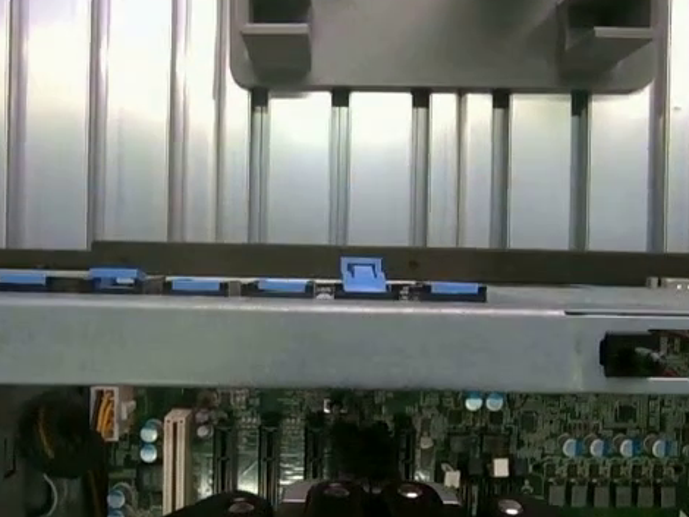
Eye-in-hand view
(1) Tell me how much more distant the point at (40, 18) is than the point at (503, 513).
Solution: 18.0 centimeters
(2) Guess how far the point at (527, 213) is from the lens.
Solution: 28.7 centimeters
(3) How far away from the viewer does the point at (393, 450) sit?
Solution: 26.3 centimeters
(4) Which lies at a shorter distance from the camera: the point at (110, 334) or the point at (197, 453)?
Solution: The point at (110, 334)
